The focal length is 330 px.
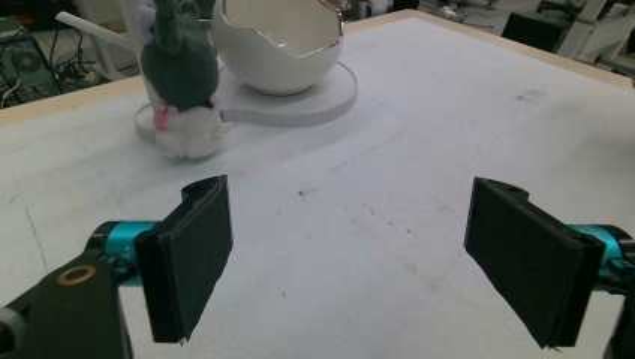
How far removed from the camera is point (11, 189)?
25.2 centimetres

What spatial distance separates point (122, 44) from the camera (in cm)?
25.8

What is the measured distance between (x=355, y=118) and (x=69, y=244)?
0.273 metres

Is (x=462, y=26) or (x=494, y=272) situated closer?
(x=494, y=272)

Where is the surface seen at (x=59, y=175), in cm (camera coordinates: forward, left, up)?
(26.5, 21.3, 0.3)

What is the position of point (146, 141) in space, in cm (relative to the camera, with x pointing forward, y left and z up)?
(30.5, 16.2, 3.6)

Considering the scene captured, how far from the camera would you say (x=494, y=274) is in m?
0.088

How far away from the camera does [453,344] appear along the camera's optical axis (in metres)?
0.185

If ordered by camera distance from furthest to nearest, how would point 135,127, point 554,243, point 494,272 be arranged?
point 135,127 > point 494,272 > point 554,243

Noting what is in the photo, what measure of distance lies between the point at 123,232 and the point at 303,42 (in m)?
0.345

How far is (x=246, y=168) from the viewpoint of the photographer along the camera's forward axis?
285mm

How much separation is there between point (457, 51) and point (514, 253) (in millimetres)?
524

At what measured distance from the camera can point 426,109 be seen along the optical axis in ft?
1.238

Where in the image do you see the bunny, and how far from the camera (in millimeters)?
(180, 81), 243 millimeters

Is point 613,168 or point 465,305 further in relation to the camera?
point 613,168

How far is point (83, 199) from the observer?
0.248 metres

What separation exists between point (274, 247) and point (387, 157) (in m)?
0.143

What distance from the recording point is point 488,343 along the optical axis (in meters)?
0.187
